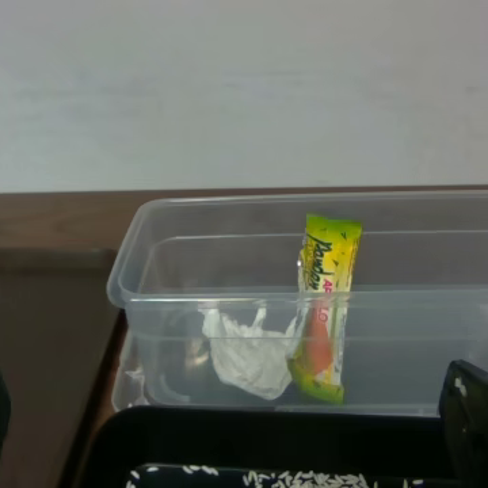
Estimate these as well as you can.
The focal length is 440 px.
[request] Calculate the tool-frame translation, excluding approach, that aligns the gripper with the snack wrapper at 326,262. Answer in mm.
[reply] Right: 80 mm, down: 77 mm
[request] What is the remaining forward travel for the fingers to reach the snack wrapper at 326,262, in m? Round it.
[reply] 0.22 m
